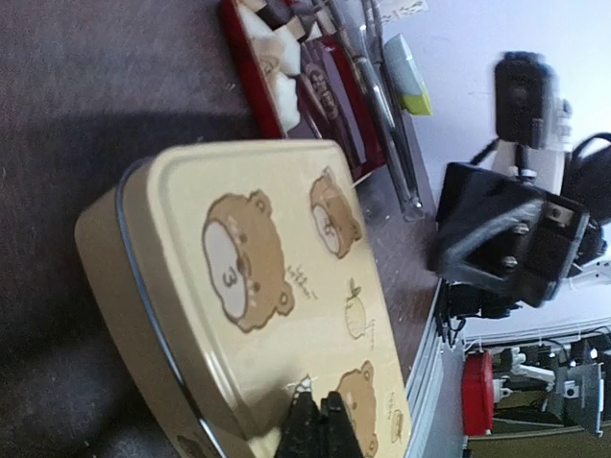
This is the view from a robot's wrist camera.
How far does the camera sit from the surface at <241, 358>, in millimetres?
That's 76 mm.
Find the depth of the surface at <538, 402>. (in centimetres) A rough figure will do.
The surface at <538, 402> sits about 250 cm away.
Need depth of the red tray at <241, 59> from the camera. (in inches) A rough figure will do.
The red tray at <241, 59> sits about 7 in away.
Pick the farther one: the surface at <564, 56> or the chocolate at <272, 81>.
the surface at <564, 56>
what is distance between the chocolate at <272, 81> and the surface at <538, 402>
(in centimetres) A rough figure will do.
Around 395 cm, point to point.
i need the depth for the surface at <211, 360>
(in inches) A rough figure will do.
The camera is 3 in from the surface at <211, 360>.
